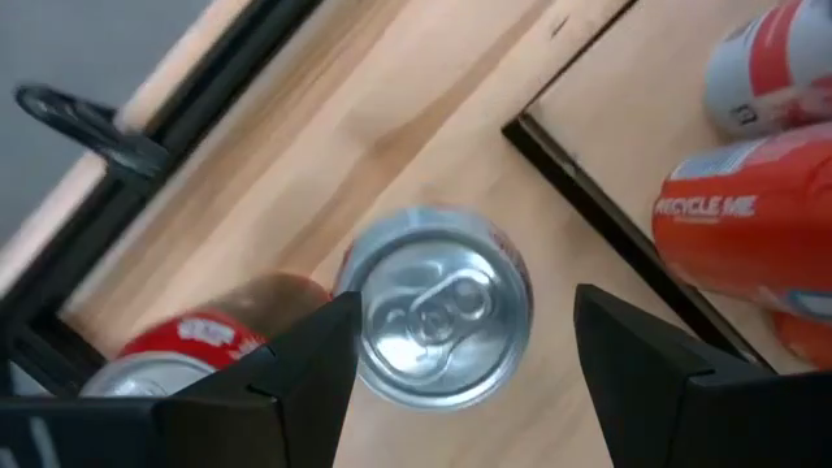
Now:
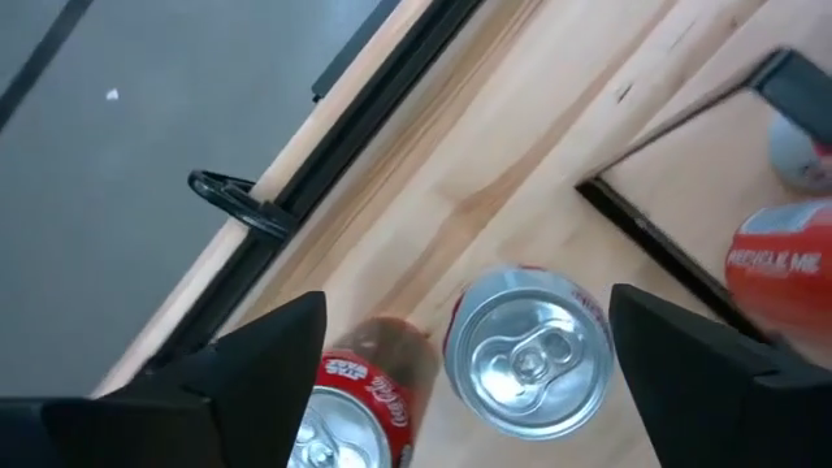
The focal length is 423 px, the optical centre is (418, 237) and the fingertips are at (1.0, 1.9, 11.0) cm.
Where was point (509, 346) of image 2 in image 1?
[409, 300]
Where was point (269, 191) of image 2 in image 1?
[136, 119]
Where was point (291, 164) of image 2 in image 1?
[163, 87]
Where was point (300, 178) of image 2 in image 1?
[176, 105]
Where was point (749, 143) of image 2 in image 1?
[684, 83]
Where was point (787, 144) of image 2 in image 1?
[720, 86]
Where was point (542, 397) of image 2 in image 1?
[447, 360]
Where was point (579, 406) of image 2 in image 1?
[490, 370]
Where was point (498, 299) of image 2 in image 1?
[397, 240]
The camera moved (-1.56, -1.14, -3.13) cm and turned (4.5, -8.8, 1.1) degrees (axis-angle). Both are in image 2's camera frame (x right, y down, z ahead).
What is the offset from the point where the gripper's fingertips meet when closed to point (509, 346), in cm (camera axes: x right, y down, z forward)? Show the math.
Match in image 1: (409, 300)
Lens distortion: small
Without the rotation = (409, 300) rotated by (-4.5, 8.8, -1.1) degrees = (476, 335)
Disparity in x = 476 − 509 = -33 px
Pixels from centre = 476 − 418 = 58 px
Depth = (focal length × move right − pixels from centre × move ahead) ÷ disparity = (423 × (-1.56) − 58 × (-3.13)) ÷ (-33) = (-659.88 − (-181.54)) ÷ (-33) = -478.34 ÷ (-33) = 14.5 cm
Right of the camera = (x − centre x) × depth ÷ focal length = (509 − 418) × 14.5 ÷ 423 = 3.1 cm
Down from the camera = (y − centre y) × depth ÷ focal length = (346 − 237) × 14.5 ÷ 423 = 3.7 cm
From the fingertips = (right, down, depth) − fingertips = (3.1, 3.7, 14.5) − (1.0, 1.9, 11.0) = (2.1, 1.8, 3.5) cm
Between the fingers? no
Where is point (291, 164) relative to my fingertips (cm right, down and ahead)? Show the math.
Match in image 1: (163, 87)
Lens distortion: small
Without the rotation = (163, 87) rotated by (-4.5, 8.8, -1.1) degrees = (247, 137)
Disparity in x = 247 − 291 = -44 px
Pixels from centre = 247 − 418 = -171 px
Depth = (focal length × move right − pixels from centre × move ahead) ÷ disparity = (423 × (-1.56) − (-171) × (-3.13)) ÷ (-44) = (-659.88 − 535.23) ÷ (-44) = -1195.11 ÷ (-44) = 27.2 cm
Right of the camera = (x − centre x) × depth ÷ focal length = (291 − 418) × 27.2 ÷ 423 = -8.2 cm
Down from the camera = (y − centre y) × depth ÷ focal length = (164 − 237) × 27.2 ÷ 423 = -4.7 cm
From the fingertips = (right, down, depth) − fingertips = (-8.2, -4.7, 27.2) − (1.0, 1.9, 11.0) = (-9.2, -6.6, 16.2) cm
Between the fingers? no
